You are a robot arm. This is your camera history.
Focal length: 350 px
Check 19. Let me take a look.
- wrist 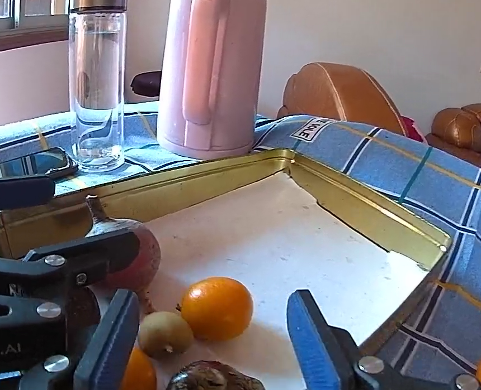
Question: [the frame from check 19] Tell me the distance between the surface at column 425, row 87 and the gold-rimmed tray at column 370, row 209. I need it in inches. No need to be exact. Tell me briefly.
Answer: 100 inches

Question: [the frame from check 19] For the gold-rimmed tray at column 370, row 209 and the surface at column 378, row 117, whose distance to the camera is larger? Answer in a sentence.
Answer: That would be the surface at column 378, row 117.

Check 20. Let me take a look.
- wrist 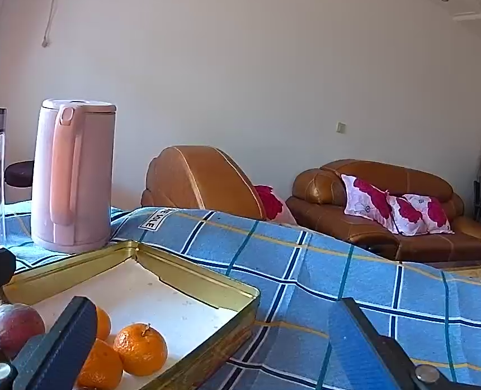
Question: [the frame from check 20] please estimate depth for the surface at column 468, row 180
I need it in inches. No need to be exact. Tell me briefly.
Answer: Roughly 146 inches from the viewpoint.

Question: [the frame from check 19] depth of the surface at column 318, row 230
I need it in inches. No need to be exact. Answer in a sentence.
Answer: Its depth is about 12 inches.

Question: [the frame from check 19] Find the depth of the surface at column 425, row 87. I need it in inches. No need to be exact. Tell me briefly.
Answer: Maybe 90 inches.

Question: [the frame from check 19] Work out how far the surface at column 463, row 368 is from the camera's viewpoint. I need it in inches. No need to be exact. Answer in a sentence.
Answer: The camera is 7 inches from the surface at column 463, row 368.

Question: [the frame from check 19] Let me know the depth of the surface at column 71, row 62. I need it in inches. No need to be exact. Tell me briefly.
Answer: Roughly 13 inches.

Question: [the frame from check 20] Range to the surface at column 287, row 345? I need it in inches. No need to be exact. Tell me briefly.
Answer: Maybe 13 inches.

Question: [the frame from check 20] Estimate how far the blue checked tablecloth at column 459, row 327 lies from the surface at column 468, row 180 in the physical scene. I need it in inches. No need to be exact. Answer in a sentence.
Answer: The distance is about 168 inches.

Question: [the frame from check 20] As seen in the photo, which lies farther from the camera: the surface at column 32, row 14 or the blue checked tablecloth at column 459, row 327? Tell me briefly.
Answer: Farther: the surface at column 32, row 14

